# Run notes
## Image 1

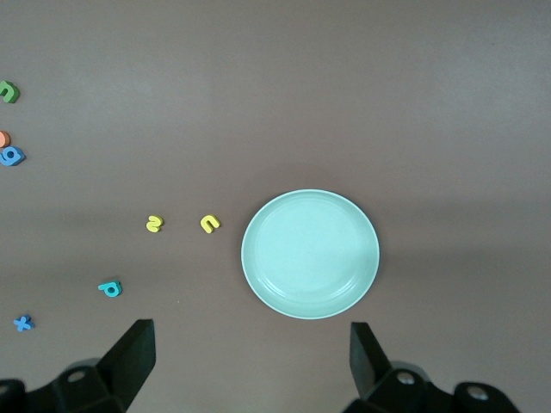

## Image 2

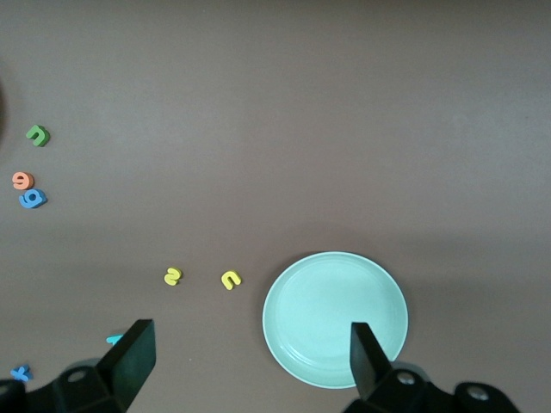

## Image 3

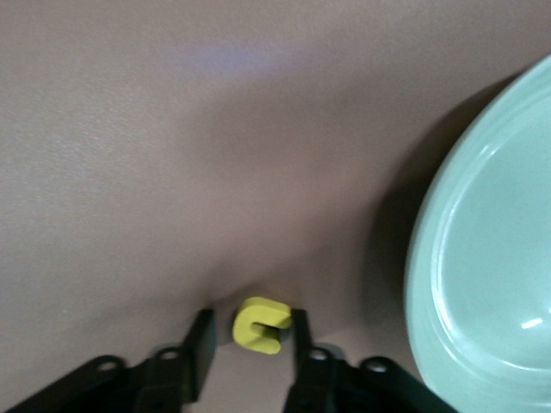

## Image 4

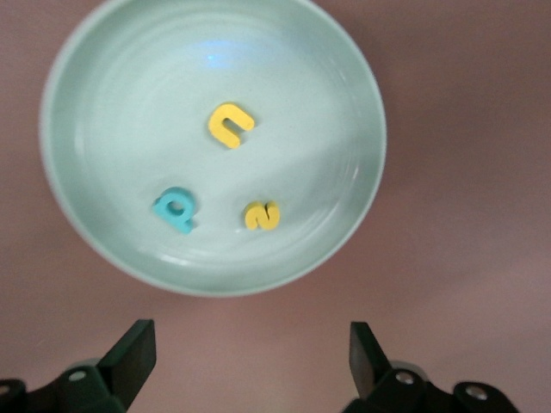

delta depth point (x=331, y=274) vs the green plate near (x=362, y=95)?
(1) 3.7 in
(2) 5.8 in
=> (1) 3.7 in
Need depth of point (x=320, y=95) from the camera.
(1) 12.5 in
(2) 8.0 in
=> (2) 8.0 in
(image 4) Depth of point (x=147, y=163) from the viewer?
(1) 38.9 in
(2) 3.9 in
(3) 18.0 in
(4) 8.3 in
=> (4) 8.3 in
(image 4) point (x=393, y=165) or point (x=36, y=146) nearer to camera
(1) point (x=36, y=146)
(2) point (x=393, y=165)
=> (1) point (x=36, y=146)
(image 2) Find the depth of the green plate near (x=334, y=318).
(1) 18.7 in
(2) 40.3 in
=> (1) 18.7 in
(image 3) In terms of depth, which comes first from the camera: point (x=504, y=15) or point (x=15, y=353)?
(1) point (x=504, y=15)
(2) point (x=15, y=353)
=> (1) point (x=504, y=15)
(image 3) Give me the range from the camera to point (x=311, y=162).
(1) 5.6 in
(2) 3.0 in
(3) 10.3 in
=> (1) 5.6 in
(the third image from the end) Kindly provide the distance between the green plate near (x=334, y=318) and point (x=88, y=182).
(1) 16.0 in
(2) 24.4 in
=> (1) 16.0 in
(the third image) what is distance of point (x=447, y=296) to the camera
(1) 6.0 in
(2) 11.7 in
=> (1) 6.0 in
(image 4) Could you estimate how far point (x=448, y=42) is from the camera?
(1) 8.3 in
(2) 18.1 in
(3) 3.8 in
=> (1) 8.3 in
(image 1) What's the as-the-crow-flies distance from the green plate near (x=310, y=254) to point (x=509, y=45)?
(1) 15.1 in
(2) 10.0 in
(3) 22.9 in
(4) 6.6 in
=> (1) 15.1 in
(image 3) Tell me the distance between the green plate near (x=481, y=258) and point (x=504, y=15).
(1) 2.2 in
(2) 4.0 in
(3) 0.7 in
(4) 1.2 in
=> (2) 4.0 in
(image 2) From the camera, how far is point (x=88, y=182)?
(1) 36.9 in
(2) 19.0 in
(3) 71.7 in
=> (2) 19.0 in
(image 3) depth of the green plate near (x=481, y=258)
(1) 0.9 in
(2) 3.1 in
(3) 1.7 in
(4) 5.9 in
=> (4) 5.9 in
